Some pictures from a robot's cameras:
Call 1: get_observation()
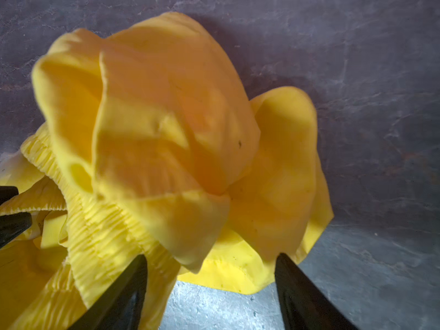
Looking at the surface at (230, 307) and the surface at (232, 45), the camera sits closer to the surface at (230, 307).
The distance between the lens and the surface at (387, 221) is 16.2 cm.
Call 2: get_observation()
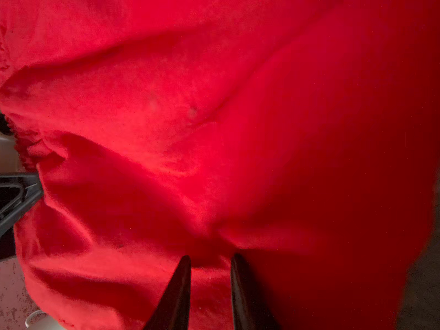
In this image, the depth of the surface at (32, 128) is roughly 12.1 cm.
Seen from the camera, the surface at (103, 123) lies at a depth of 8.8 cm.
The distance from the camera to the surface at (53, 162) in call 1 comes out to 12.1 cm.
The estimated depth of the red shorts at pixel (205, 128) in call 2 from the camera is 7.7 cm.
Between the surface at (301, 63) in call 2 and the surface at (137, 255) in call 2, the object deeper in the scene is the surface at (137, 255) in call 2.
